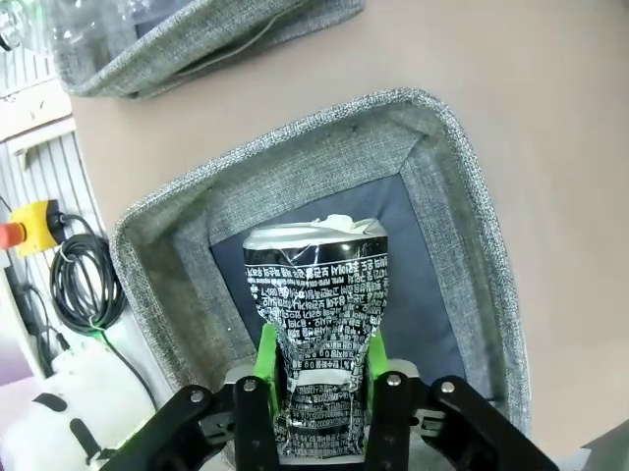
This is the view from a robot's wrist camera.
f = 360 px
Q: depth check: the surface at 187,259 beyond the black-and-silver crushed can at 316,324? Yes or no?
A: Yes.
Q: Are the camera and the surface at 16,158 more than 100 centimetres apart? Yes or no?
A: No.
Q: Using depth, how far is the surface at 230,397 from the surface at 283,309? Measure in cm. Tell me briefly.
A: They're about 3.4 centimetres apart.
Q: Camera-to-surface at 284,112 range? Measure in cm. Tell me briefly.
A: The depth is 25.8 centimetres.
Q: What depth does the camera see the surface at 228,34 at? Measure in cm. Tell me briefly.
A: The camera is 20.1 centimetres from the surface at 228,34.
Q: The surface at 283,309 — depth? Measure in cm. Tell me briefly.
A: About 11.5 centimetres.
Q: What depth would a depth sensor at the camera report for the surface at 230,397? Measure in cm. Tell me briefly.
A: Roughly 10.1 centimetres.
